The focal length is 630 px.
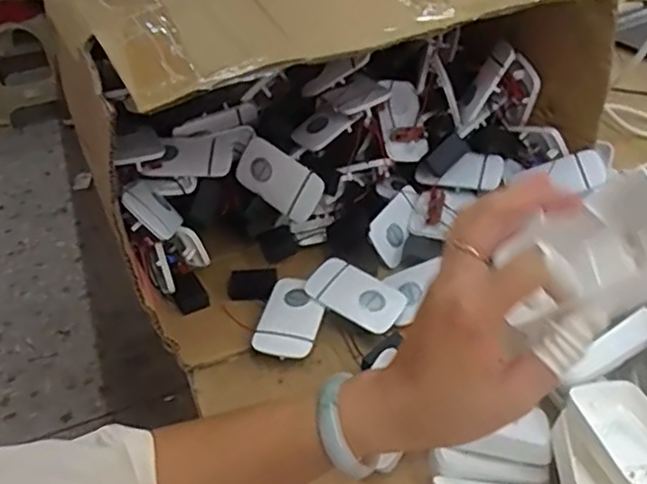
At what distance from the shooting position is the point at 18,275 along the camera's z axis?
5.994 feet

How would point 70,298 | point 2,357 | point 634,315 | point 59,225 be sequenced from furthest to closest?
point 59,225
point 70,298
point 2,357
point 634,315

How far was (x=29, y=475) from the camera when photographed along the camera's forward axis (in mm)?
334

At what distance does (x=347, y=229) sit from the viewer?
0.70 metres

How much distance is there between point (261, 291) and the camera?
656 millimetres

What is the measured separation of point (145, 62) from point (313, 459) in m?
0.32

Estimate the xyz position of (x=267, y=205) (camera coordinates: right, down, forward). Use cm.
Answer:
(-6.1, -4.0, 69.8)

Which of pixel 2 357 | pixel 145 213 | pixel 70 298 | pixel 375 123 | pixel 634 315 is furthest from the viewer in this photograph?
pixel 70 298

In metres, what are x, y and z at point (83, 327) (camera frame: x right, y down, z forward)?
(-0.633, 0.225, 1.665)

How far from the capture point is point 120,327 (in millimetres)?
1668

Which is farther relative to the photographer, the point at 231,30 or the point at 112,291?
the point at 112,291

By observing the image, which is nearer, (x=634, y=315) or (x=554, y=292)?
(x=554, y=292)

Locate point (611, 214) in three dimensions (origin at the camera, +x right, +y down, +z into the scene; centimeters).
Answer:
(15.0, -1.4, 32.9)

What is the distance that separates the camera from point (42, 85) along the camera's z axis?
2521mm

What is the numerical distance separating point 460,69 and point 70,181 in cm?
175.1

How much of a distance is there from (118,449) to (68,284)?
154.2 centimetres

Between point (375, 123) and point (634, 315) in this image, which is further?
point (375, 123)

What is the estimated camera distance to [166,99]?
44.9cm

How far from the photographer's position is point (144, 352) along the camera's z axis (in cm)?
163.7

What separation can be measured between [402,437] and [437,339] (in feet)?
0.20

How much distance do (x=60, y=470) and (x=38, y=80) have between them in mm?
2501

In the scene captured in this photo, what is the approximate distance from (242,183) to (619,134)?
1.812 feet

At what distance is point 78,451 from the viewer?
36.2 centimetres
